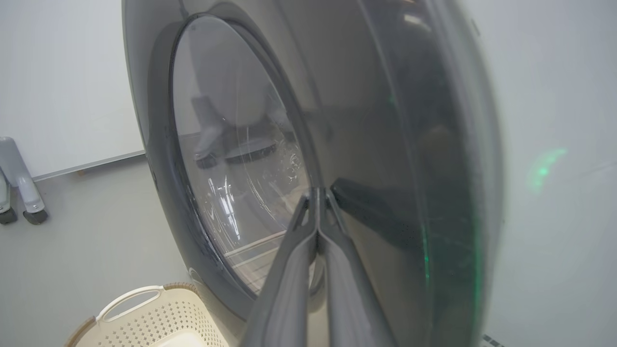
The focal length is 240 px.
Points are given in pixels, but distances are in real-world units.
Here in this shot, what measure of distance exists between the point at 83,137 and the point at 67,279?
2.103ft

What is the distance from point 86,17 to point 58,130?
436mm

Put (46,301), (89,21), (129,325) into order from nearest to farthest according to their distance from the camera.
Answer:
1. (129,325)
2. (46,301)
3. (89,21)

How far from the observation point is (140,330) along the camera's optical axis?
439 mm

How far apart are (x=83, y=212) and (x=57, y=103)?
43.7cm

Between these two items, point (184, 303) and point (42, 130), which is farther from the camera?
point (42, 130)

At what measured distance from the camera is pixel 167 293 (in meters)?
0.452

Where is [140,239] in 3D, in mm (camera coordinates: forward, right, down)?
(740, -531, 147)

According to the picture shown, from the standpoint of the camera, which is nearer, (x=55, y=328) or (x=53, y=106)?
(x=55, y=328)

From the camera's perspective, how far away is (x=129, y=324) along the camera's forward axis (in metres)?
0.420

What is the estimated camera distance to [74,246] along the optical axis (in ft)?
2.239

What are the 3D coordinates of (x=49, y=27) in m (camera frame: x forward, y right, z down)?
(0.755, -0.898, -0.578)

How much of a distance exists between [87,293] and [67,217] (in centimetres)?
38.6

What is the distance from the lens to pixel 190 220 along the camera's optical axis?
38.1 centimetres

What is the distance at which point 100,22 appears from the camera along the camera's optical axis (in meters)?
0.832

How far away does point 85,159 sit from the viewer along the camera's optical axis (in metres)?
0.974

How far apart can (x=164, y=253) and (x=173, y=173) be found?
0.459 m

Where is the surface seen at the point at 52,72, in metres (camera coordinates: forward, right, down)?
(0.812, -0.936, -0.444)

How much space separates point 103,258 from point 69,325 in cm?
19.8

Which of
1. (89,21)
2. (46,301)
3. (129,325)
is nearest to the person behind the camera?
(129,325)

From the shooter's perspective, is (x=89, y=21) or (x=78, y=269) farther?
(x=89, y=21)

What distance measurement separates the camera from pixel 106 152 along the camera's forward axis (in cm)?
101.7

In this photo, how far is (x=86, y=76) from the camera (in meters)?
0.869
